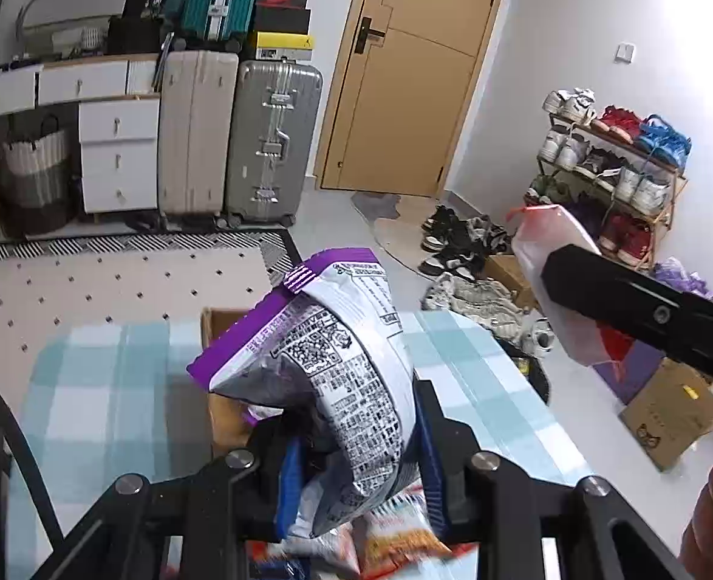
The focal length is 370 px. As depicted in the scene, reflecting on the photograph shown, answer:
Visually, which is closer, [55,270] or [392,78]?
[55,270]

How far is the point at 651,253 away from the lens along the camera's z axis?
1593 mm

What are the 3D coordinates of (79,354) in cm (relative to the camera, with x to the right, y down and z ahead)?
(-44.7, 10.0, 47.7)

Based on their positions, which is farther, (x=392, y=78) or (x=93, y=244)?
(x=392, y=78)

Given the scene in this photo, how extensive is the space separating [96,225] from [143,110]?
772 millimetres

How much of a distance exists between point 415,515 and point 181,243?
6.290ft

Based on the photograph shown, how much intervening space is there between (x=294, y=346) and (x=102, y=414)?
0.489 m

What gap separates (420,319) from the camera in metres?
0.807

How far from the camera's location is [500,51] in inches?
105.65

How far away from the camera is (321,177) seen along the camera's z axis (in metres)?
2.955

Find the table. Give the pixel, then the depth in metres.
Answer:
(89, 374), 0.456 metres

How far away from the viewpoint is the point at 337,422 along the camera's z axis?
0.293ft

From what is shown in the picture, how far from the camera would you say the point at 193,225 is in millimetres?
2087

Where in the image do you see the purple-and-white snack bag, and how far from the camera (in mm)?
[326,362], 92 mm

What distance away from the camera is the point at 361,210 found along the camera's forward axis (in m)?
2.838

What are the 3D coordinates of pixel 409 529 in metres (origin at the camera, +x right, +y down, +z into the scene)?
(0.058, 0.267, 0.355)

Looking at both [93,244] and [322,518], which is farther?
[93,244]

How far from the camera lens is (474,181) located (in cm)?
318.8

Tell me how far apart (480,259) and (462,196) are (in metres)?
1.231
